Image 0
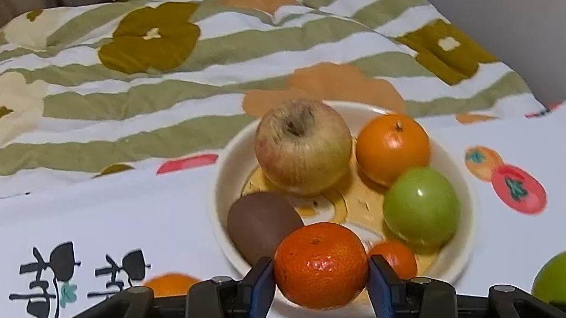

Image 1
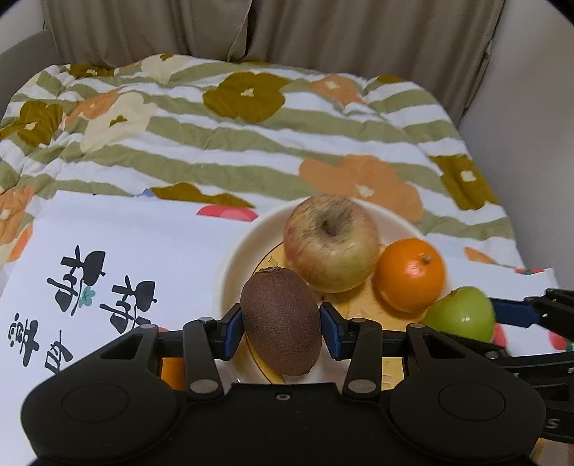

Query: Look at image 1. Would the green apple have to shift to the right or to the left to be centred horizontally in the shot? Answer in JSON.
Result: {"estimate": "left"}
